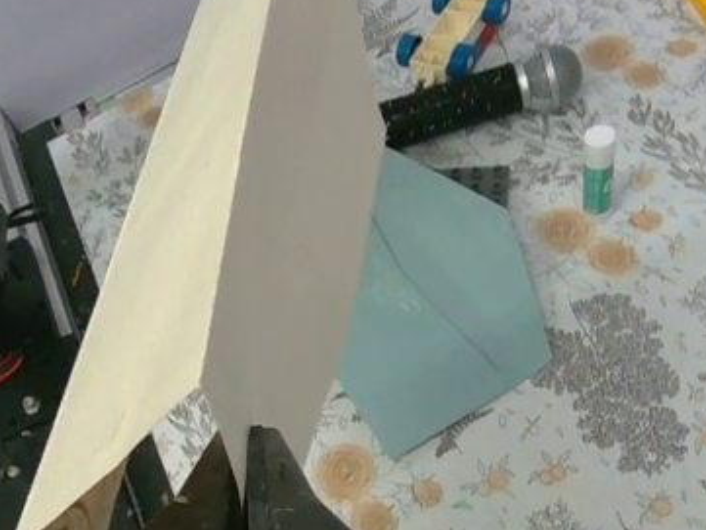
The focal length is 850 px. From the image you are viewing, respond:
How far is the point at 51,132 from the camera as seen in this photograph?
0.869m

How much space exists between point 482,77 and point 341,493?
0.342 meters

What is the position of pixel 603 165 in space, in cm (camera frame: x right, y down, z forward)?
(16.2, -6.4, 58.4)

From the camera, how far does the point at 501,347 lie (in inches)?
22.93

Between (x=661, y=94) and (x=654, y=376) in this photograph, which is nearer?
(x=654, y=376)

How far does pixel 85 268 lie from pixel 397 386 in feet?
1.021

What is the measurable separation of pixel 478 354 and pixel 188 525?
500mm

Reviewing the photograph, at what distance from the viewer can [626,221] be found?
24.84 inches

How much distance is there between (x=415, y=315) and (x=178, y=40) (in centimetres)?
49.7

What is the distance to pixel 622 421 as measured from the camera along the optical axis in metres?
0.544

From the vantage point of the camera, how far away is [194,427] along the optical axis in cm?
60.3

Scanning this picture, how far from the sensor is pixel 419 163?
65.3 cm

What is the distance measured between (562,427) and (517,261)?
0.121 metres

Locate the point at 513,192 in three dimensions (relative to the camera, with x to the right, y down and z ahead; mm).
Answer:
(119, -53, 667)

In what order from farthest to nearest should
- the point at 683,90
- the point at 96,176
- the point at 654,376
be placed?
the point at 96,176 → the point at 683,90 → the point at 654,376

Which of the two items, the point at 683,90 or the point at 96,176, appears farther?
the point at 96,176

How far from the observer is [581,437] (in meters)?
0.542

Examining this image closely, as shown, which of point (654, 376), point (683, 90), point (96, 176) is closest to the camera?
point (654, 376)

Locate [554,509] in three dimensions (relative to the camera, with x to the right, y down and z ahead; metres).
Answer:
(0.121, 0.149, 0.518)

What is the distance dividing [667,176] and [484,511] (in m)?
0.285

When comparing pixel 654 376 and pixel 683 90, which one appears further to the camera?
pixel 683 90

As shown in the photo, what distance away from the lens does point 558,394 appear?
563 mm

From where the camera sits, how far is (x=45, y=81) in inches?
35.16
